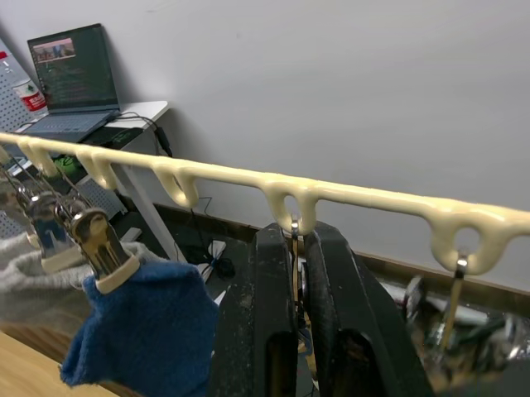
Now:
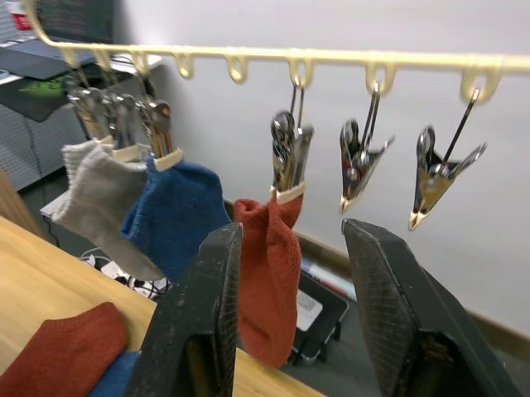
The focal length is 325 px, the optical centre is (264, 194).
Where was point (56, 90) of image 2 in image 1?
[70, 166]
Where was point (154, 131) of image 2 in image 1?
moved
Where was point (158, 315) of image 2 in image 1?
on the gripper
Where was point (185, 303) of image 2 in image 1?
on the gripper
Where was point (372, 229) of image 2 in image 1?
on the gripper
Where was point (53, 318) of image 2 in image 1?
out of view
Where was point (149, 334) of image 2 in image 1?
on the gripper
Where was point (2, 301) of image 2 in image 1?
out of view
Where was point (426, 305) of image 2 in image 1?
on the gripper
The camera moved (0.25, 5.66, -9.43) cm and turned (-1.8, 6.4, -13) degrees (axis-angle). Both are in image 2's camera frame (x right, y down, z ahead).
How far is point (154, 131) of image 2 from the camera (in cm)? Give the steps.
In image 1: it moved, so can't triangulate
Depth ≈ 25.7 cm
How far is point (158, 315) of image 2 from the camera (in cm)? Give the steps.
In image 1: it moves with the camera, so can't triangulate
Depth ≈ 6.4 cm
